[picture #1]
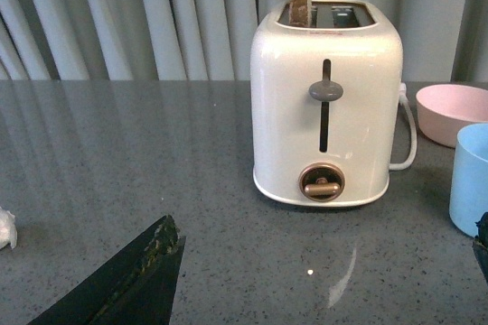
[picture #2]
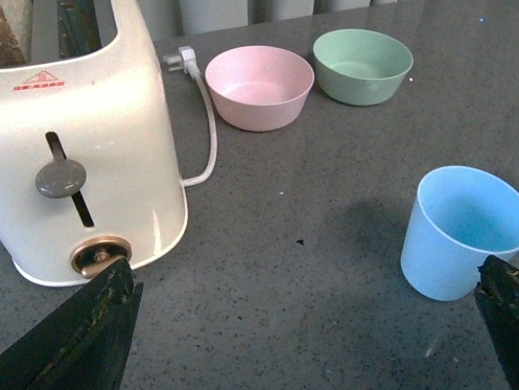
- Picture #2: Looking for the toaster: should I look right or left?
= left
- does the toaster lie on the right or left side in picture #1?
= right
